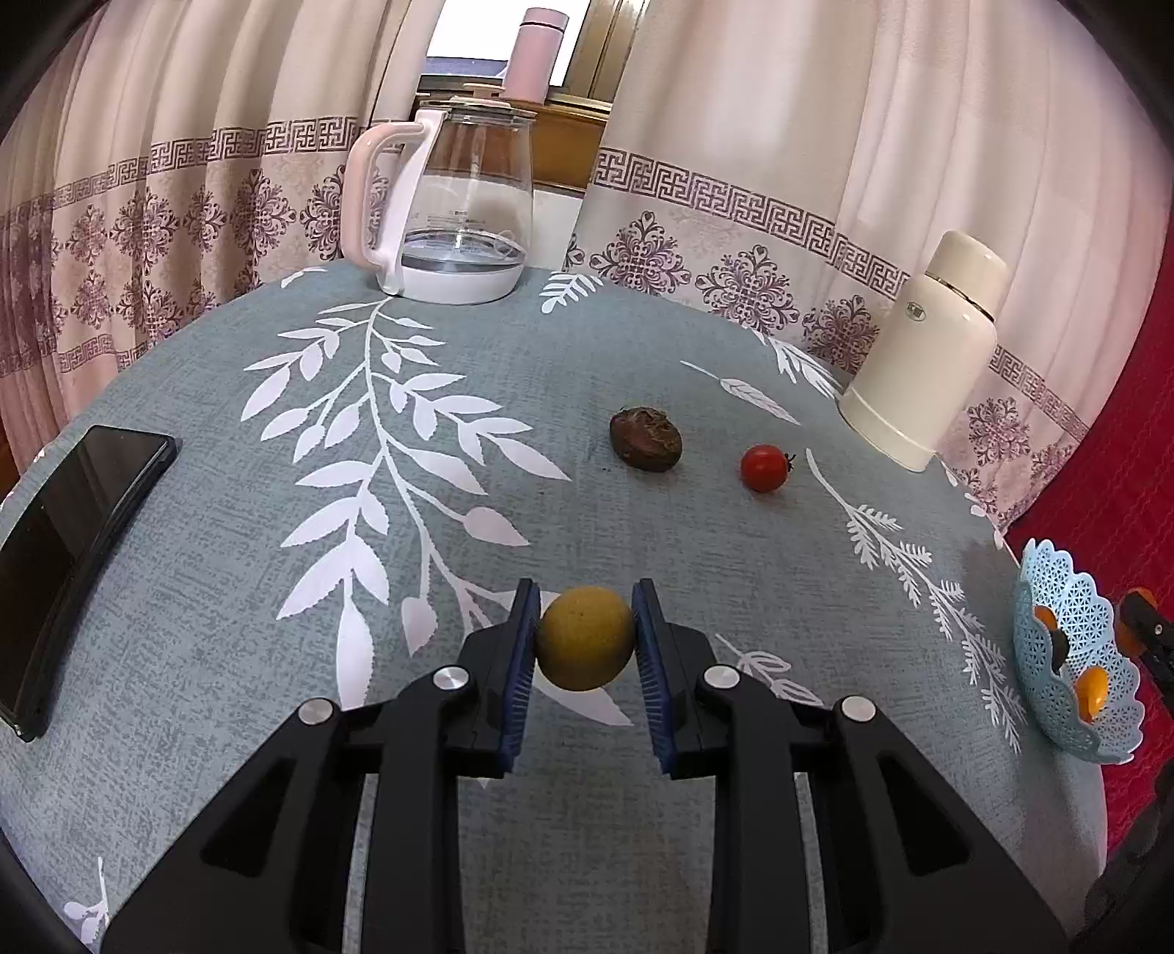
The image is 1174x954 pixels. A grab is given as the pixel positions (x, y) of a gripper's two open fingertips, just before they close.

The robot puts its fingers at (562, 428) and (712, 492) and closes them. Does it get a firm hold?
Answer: No

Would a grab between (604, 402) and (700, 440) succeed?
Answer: No

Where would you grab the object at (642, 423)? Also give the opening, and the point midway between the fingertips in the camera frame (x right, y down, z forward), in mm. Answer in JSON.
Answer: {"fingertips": [[591, 422], [695, 466]], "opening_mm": 64, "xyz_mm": [34, -21, 252]}

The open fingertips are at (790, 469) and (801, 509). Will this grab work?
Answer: No

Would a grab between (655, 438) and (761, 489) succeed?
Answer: No

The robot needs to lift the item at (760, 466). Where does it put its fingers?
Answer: [[729, 459], [795, 487]]

